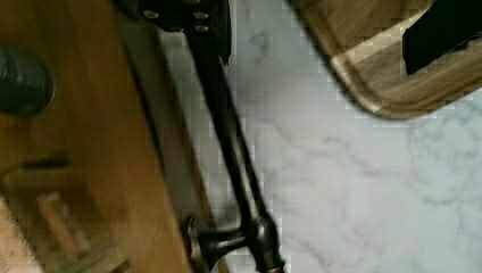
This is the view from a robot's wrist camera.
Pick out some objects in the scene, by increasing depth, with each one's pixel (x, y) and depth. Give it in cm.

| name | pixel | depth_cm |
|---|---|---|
| wooden box | [64, 229] | 18.5 |
| dark green cup | [27, 85] | 20.3 |
| wooden tray | [360, 40] | 33.3 |

